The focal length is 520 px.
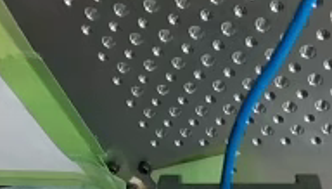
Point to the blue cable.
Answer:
(275,66)

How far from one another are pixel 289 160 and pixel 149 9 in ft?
0.458

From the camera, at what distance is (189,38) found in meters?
0.306

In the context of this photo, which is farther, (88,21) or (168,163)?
(168,163)

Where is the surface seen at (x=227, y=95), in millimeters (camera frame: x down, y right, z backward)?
(1, 38, -327)

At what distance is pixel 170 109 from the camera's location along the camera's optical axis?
0.357 m

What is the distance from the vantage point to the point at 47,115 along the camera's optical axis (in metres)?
0.410

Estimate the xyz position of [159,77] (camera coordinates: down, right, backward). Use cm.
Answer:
(-1.1, -0.4, -33.6)

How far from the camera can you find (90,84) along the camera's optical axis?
1.200ft

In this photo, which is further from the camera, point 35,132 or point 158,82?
point 35,132

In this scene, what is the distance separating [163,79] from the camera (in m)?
0.336

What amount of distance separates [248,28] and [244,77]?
36 millimetres

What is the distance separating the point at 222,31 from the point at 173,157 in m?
0.130

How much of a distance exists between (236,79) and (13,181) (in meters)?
0.298

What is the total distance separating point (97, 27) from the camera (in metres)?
0.325

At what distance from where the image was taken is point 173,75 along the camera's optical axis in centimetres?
33.3

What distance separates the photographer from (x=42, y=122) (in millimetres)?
419

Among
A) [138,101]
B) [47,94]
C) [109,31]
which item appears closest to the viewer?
[109,31]
